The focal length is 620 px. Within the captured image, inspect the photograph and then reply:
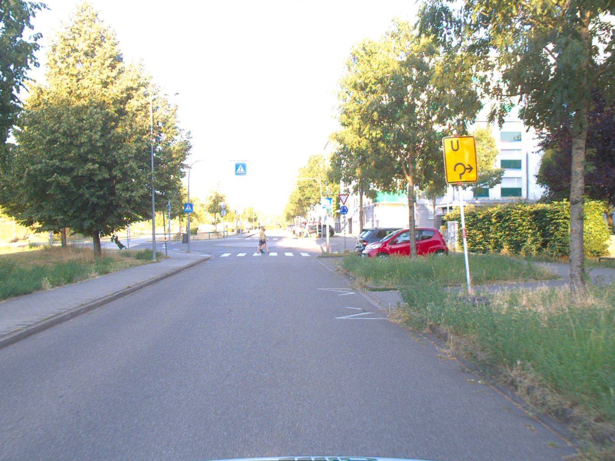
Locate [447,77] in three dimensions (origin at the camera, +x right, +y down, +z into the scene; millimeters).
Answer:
(2451, -2550, 10898)

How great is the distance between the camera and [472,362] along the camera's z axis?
6947mm

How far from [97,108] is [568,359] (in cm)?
2508

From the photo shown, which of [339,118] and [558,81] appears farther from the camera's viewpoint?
[339,118]

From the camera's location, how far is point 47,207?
90.8 ft

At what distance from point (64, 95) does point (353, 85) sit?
12.9 m

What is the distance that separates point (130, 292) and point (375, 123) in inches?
472

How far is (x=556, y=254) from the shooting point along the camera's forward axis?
73.3 feet

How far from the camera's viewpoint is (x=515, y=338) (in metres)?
6.52

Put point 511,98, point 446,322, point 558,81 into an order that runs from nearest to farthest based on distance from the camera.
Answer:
point 446,322 → point 558,81 → point 511,98

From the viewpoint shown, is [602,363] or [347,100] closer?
[602,363]

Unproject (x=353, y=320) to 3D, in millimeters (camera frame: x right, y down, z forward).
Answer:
(771, 1428, 10404)

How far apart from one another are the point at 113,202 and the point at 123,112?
389cm

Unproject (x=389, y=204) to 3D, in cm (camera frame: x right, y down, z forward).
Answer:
(877, -263, 6648)

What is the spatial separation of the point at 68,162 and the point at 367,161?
12641 millimetres

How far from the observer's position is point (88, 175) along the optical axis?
88.8 feet

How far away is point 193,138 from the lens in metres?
28.6

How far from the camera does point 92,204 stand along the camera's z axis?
26.7 metres

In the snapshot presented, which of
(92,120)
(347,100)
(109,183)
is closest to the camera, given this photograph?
(347,100)

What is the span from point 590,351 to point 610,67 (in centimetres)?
503

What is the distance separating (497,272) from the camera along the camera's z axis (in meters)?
16.1

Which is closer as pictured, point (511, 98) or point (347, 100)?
point (511, 98)

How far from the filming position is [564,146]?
23.5m
